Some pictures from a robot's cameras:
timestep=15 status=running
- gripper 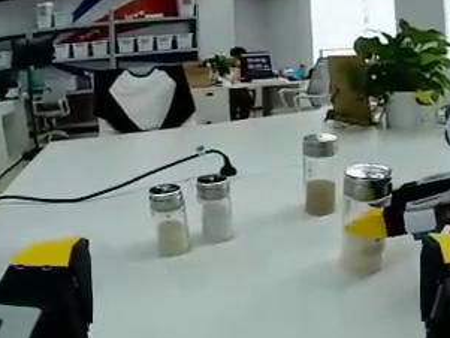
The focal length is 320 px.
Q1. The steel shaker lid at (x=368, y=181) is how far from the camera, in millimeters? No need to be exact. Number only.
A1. 293

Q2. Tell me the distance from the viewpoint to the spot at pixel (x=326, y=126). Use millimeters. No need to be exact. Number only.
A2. 1056

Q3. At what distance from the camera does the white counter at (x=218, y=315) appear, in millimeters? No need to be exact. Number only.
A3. 300

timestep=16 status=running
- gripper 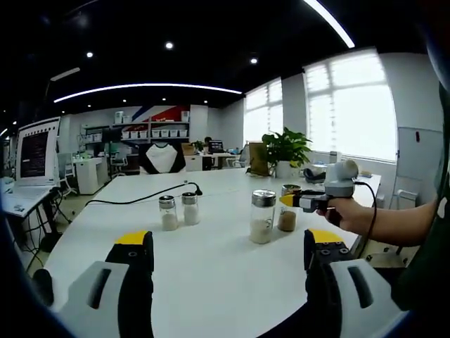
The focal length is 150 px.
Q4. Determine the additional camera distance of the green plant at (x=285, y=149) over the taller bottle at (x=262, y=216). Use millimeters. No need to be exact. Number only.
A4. 655

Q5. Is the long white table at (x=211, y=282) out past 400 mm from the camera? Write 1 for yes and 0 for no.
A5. 0

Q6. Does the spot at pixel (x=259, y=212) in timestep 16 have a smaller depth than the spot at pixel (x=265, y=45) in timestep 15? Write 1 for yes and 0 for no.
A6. 1

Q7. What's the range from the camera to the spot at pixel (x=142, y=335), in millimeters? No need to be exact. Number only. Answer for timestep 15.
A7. 273

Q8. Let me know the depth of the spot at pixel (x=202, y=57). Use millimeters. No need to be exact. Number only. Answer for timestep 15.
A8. 5008

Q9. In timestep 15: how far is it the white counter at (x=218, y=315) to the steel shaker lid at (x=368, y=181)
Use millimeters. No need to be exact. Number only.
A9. 204

